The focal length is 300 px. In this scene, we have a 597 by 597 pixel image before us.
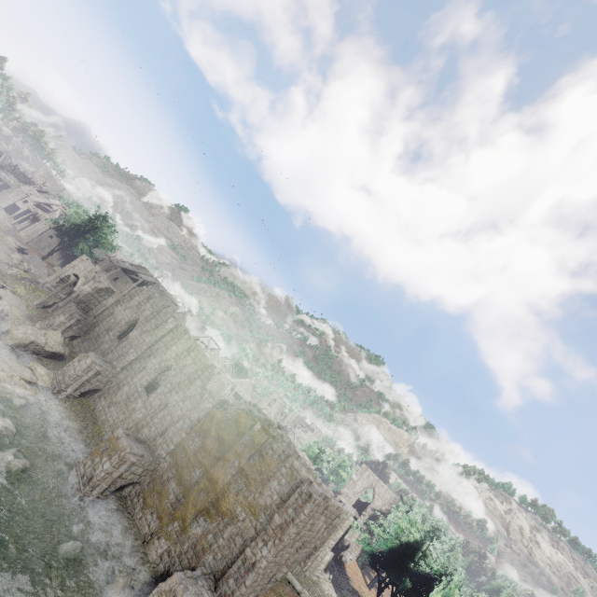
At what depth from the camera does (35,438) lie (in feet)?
62.9

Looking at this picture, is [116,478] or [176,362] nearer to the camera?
[116,478]

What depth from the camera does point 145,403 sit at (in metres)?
24.4

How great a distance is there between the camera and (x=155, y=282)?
50688 mm

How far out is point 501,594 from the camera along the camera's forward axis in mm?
49062

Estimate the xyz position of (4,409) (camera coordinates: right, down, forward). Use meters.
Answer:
(-18.99, 7.19, 19.27)

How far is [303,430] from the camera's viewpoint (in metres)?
73.9

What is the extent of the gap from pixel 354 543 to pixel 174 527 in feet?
103

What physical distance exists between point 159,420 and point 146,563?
28.2 feet

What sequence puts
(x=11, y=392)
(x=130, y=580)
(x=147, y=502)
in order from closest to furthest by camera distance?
1. (x=130, y=580)
2. (x=147, y=502)
3. (x=11, y=392)

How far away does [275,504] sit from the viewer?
17.6 metres

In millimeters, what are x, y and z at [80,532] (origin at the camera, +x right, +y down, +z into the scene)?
(-11721, 12574, 16062)

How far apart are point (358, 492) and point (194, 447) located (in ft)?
104

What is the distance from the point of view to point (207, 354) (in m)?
64.3

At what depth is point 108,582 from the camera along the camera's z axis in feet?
48.8

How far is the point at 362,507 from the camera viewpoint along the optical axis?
45688 millimetres

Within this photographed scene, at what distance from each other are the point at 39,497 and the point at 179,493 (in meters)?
7.30

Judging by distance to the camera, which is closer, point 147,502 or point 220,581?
point 220,581

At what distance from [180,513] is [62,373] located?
15590 millimetres

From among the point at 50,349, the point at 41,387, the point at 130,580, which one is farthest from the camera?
the point at 50,349

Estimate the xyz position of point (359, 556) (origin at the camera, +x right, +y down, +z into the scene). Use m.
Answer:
(8.88, 37.48, 43.38)

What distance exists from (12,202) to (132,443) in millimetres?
68847

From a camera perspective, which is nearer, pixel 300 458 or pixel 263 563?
pixel 263 563
